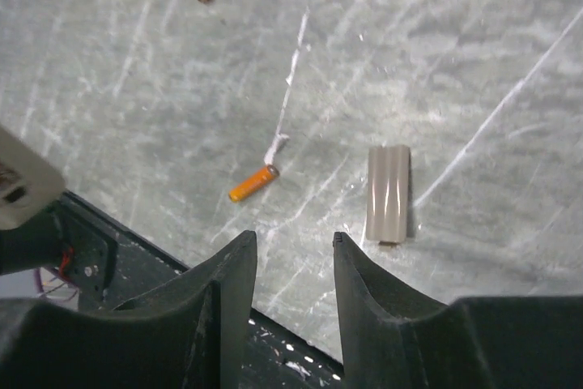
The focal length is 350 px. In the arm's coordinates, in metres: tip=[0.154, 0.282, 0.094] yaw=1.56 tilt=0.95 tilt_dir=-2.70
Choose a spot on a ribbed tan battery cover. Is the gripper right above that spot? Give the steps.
Ribbed tan battery cover: pixel (386, 194)
Where the gripper would land: (365, 217)
Gap right in the image ≈ 0.014 m
Gap up in the image ≈ 0.014 m
Image right, in the arm's axes = (cos(yaw), sin(yaw)) = (cos(1.56), sin(1.56)) = (0.011, 1.000)
Image up, in the arm's axes = (-sin(yaw), cos(yaw)) = (-1.000, 0.011)
Move = gap right * image right + gap up * image up = 0.014 * (0.011, 1.000) + 0.014 * (-1.000, 0.011) = (-0.014, 0.014) m
Goal = tip + move = (0.154, 0.282) + (-0.014, 0.014) = (0.140, 0.296) m
Distance to move = sqrt((-0.014)^2 + 0.014^2) = 0.01980 m
Lined up (within 0.02 m)? 0.01980 < 0.02, so yes
